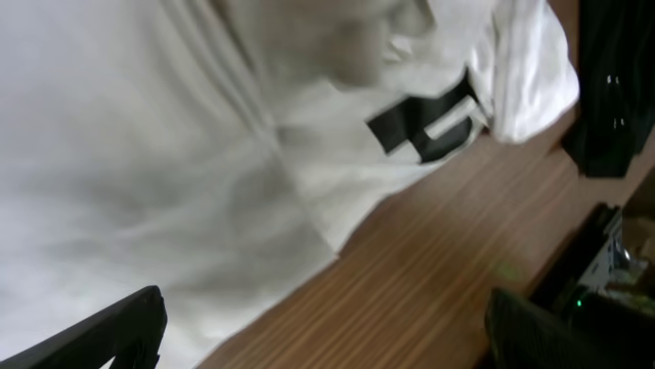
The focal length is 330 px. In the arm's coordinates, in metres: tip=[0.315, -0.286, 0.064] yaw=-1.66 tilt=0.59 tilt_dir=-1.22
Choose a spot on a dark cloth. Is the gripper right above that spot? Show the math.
Dark cloth: pixel (606, 137)
Where the gripper would land: (244, 225)
Gap right in the image ≈ 0.357 m
Gap up in the image ≈ 0.032 m
Image right, in the arm's axes = (cos(yaw), sin(yaw)) = (cos(-1.66), sin(-1.66)) = (-0.089, -0.996)
Image up, in the arm's axes = (-sin(yaw), cos(yaw)) = (0.996, -0.089)
Move = gap right × image right + gap up × image up = 0.357 × (-0.089, -0.996) + 0.032 × (0.996, -0.089) = (0.000, -0.358) m
New position = tip + move = (0.315, -0.286) + (0.000, -0.358) = (0.315, -0.644) m
Distance to move = √(0.000² + (-0.358)²) = 0.358 m
Lined up (within 0.02 m)? 0.358 ≥ 0.02, so no
